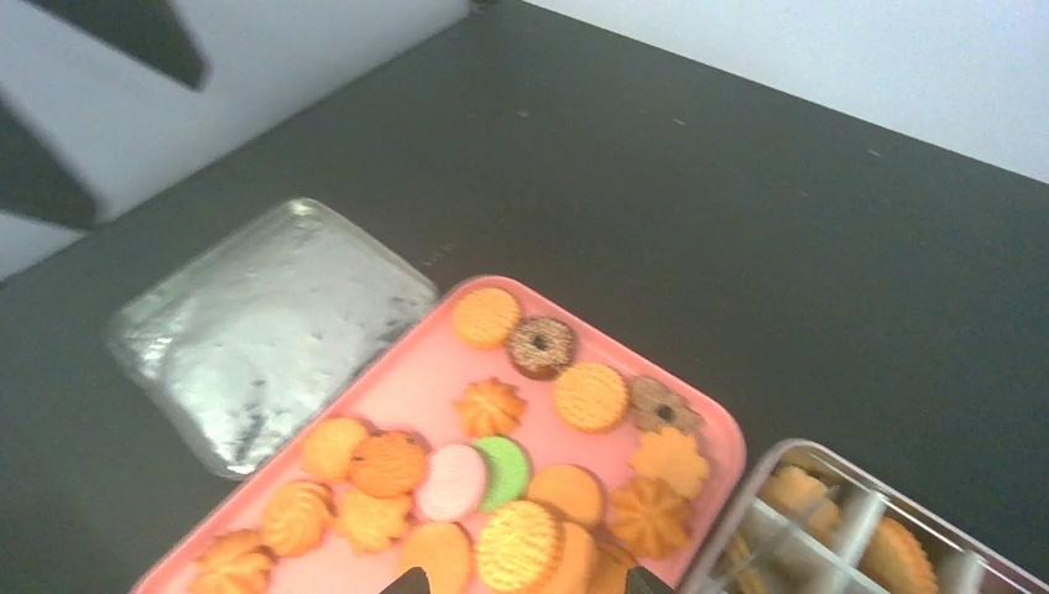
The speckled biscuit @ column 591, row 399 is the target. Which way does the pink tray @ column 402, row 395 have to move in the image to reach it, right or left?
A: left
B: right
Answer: B
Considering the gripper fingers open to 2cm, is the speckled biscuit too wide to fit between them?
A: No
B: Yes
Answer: B
